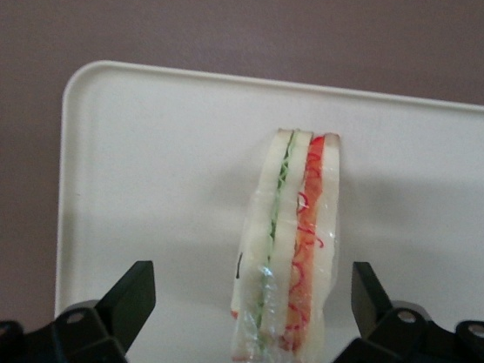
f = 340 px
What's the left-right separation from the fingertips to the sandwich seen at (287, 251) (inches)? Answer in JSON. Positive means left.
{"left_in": -0.6}
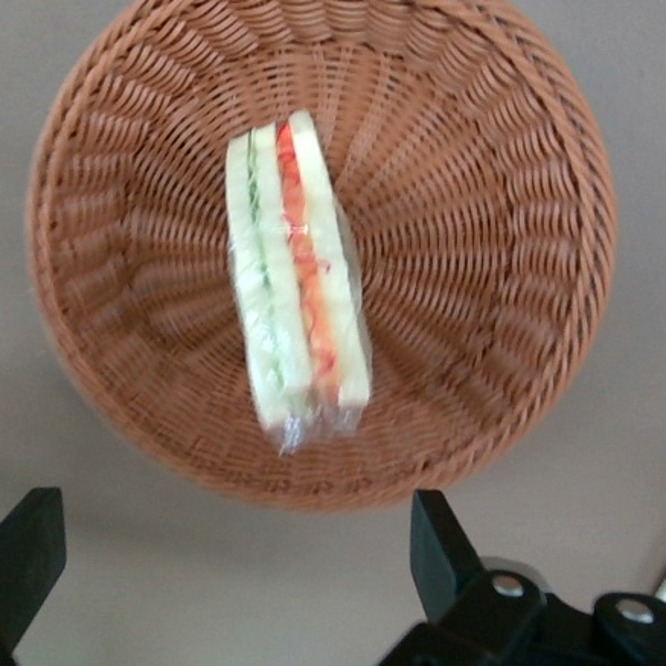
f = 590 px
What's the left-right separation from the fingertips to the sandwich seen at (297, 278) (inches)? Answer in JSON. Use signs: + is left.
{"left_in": -0.7}
